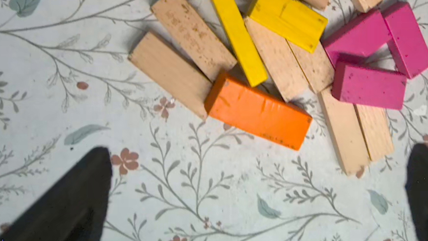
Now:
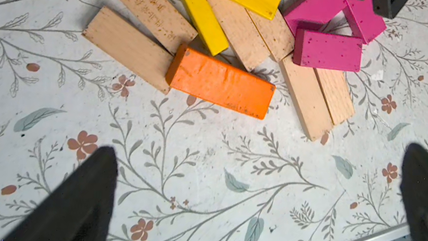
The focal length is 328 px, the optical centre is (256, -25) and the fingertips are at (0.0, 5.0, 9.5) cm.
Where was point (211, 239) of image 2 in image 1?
out of view
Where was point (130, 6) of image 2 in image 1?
[173, 32]
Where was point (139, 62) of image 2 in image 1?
[179, 88]
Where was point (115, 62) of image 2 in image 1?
[157, 85]
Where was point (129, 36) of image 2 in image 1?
[171, 61]
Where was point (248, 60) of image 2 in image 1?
[285, 90]
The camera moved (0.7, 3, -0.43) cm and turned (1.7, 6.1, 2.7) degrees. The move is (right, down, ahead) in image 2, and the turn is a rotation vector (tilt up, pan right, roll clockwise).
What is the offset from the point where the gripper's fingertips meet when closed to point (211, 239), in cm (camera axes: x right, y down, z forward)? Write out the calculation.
Match in image 1: out of view, so can't triangulate
Depth ≈ 26.7 cm
Right of the camera ≈ -3.7 cm
Down from the camera ≈ 20.2 cm
From the fingertips = (right, down, depth) - fingertips = (-3.7, 20.2, 26.7) - (0.0, 5.0, 9.5) = (-3.7, 15.2, 17.2) cm
Would closing now pinch that exact spot? no
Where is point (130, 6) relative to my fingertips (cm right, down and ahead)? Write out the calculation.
Match in image 1: (173, 32)
Lens distortion: small
Corrected for the turn = (173, 32) rotated by (-1.7, -6.1, -2.7) degrees = (137, 49)
Shift in y = 49 - 6 = 43 px
Pixels from centre = 49 - (-25) = 74 px
Depth = (focal length * move down - pixels from centre * move ahead) / shift = (328 * 3 - 74 * (-0.43)) / 43 = (984 - (-31.82)) / 43 = 1015.82 / 43 = 23.6 cm
Right of the camera = (x - centre x) * depth / focal length = (130 - 256) * 23.6 / 328 = -9.1 cm
Down from the camera = (y - centre y) * depth / focal length = (6 - (-25)) * 23.6 / 328 = 2.2 cm
From the fingertips = (right, down, depth) - fingertips = (-9.1, 2.2, 23.6) - (0.0, 5.0, 9.5) = (-9.1, -2.8, 14.1) cm
Would closing now pinch that exact spot? no
